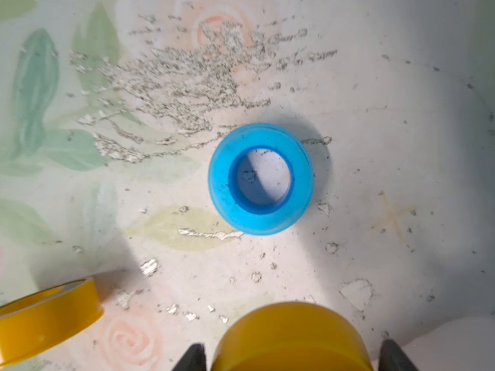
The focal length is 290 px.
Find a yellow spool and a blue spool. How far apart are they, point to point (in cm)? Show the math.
Yellow spool: at (291, 342), depth ≈ 7.2 cm
Blue spool: at (256, 219), depth ≈ 14.8 cm
Gap across the image ≈ 2.6 cm
Depth gap = 14.8 - 7.2 = 7.6 cm
Straight-line distance = √(gap across the image² + depth gap²) = √(2.6² + 7.6²) = 8.0 cm
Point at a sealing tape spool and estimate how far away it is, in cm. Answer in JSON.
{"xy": [30, 324], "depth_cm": 12.5}
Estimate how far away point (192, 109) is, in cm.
16.2
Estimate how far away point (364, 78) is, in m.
0.16
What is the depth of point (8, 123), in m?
0.16
